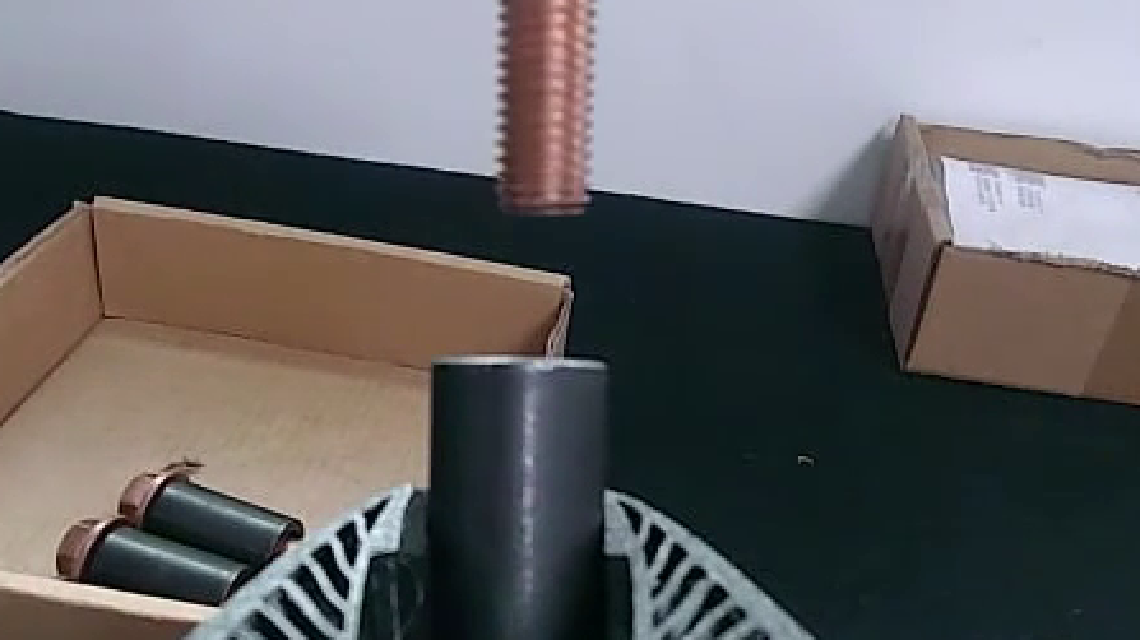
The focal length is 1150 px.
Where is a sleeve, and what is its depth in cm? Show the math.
Position in the image: (518, 419)
Edges: (428, 536), (602, 539)
Apparent size = √((602 − 428)² + (539 − 536)²) = 174 px
Physical size ≈ 1.9 cm
Distance from the camera = focal length × physical size ÷ apparent size = 1150 × 1.9 ÷ 174 = 12.6 cm
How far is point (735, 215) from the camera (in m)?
0.506
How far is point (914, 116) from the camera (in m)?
0.481
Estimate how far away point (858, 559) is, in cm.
32.7
